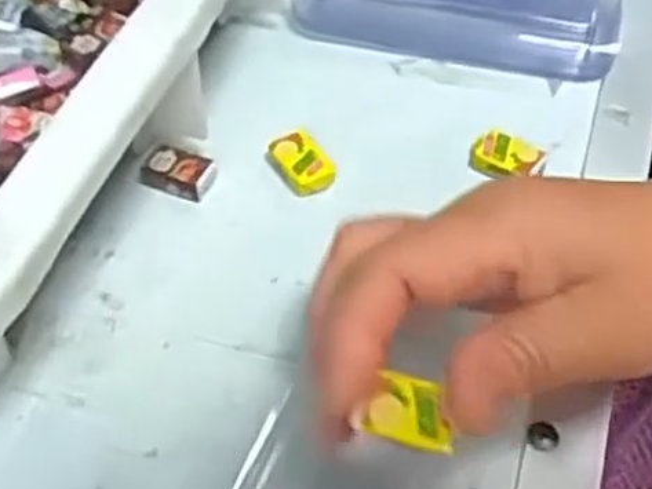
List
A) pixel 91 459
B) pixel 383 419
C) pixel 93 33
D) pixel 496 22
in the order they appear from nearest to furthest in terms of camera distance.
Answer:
pixel 383 419 < pixel 91 459 < pixel 93 33 < pixel 496 22

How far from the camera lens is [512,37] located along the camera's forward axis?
1.286 ft

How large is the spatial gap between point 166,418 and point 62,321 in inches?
2.12

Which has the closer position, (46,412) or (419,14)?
(46,412)

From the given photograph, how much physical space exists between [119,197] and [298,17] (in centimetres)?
11.8

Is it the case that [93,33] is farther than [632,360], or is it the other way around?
[93,33]

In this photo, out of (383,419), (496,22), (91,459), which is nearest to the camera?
(383,419)

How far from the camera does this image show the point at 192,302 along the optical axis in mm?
326

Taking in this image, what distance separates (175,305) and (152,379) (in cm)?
3.0

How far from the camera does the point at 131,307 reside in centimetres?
32.3

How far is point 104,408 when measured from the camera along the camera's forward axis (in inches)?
11.80

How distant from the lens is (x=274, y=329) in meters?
0.32

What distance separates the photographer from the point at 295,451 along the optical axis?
0.29 meters

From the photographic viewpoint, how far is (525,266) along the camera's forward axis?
23.8 cm

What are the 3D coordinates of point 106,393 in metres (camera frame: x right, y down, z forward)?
(-0.071, 0.048, 0.303)

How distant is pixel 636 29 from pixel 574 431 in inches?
8.62

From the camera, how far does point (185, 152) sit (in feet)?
1.17

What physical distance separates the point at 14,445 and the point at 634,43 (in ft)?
1.01

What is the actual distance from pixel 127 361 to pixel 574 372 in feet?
0.49

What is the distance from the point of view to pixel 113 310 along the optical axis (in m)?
0.32

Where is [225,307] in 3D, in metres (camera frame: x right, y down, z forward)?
(-0.035, 0.022, 0.325)

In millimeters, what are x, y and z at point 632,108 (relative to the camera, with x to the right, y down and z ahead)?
(126, -56, 379)

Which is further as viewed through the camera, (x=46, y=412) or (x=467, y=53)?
(x=467, y=53)
